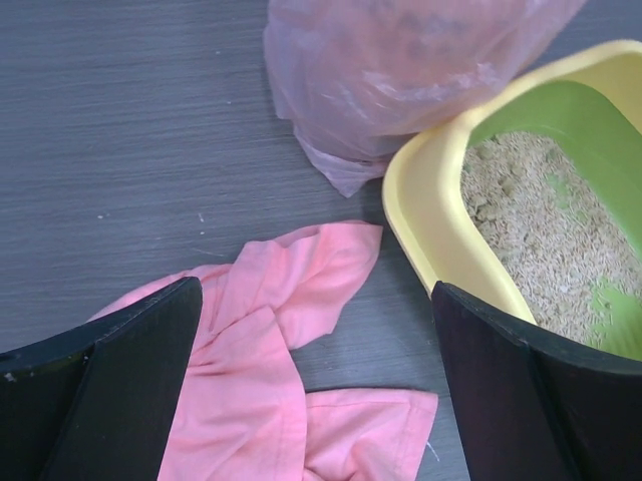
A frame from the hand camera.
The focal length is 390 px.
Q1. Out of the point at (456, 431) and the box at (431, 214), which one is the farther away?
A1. the point at (456, 431)

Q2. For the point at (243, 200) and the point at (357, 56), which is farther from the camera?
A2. the point at (243, 200)

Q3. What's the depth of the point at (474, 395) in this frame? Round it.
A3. 4 inches

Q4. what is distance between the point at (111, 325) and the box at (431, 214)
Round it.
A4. 10 inches

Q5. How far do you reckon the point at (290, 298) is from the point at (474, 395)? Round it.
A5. 11 inches

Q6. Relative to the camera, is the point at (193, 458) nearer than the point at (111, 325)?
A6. no

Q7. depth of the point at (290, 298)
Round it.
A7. 15 inches

